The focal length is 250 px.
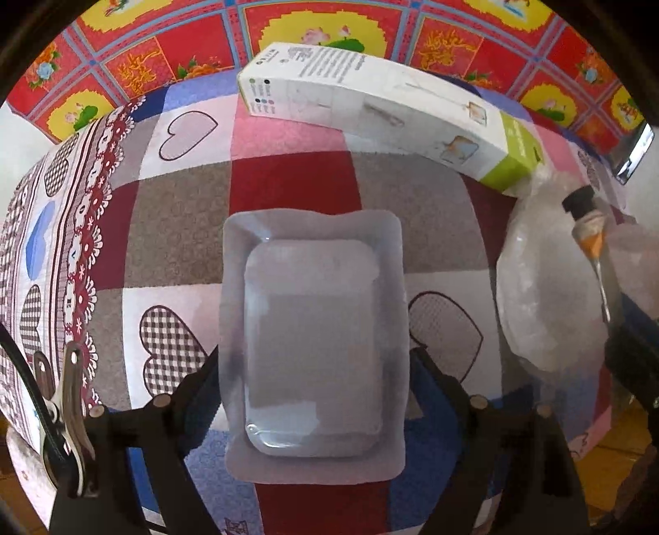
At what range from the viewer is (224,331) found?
9.3 cm

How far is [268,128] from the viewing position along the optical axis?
0.145m

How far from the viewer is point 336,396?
0.087 meters

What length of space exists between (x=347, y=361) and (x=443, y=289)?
71mm

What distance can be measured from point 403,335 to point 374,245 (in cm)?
3.8

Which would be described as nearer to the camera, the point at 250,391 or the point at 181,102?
the point at 250,391

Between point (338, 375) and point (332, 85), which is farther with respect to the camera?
point (332, 85)

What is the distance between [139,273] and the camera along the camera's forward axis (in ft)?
0.413

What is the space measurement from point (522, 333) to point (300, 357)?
0.129m

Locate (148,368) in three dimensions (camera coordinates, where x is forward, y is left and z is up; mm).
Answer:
(115, 98, -50)

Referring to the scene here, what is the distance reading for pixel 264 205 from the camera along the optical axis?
134 mm

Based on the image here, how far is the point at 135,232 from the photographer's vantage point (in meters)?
0.131

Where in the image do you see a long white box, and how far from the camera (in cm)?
(383, 111), 11.7 cm

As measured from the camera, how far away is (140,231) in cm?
13.1

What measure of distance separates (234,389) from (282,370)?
23 mm

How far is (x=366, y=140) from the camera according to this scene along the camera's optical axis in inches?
5.65

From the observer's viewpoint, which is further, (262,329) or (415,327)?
(415,327)

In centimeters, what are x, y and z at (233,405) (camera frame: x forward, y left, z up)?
(9.0, 3.5, -5.0)

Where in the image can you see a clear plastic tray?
(314, 329)
